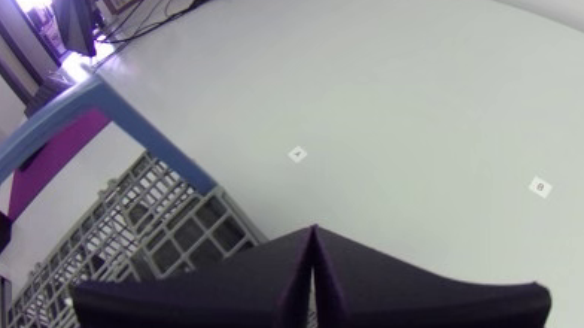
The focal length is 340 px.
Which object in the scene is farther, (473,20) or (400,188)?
(473,20)

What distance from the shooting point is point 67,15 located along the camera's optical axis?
729mm

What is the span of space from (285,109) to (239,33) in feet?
0.908

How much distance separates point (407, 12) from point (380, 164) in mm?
277

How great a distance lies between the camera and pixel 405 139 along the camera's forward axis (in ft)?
1.008

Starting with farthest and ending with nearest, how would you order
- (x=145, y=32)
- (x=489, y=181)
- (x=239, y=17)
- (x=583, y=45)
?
(x=145, y=32) → (x=239, y=17) → (x=583, y=45) → (x=489, y=181)

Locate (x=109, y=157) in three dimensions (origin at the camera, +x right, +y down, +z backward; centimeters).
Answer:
(-29.6, -0.7, -49.3)

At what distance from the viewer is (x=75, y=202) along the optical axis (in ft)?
1.504

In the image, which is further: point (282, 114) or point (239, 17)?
point (239, 17)

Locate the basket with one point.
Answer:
(137, 237)

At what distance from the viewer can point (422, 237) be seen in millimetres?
244

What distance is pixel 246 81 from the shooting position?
47.1 cm

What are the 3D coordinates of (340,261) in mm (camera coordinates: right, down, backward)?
(10, 21, -69)

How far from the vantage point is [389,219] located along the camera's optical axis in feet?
0.868

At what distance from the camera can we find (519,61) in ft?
1.015

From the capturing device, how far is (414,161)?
0.948 feet

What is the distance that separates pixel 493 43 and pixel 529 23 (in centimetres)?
7.9

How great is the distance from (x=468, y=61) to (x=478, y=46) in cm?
3.4
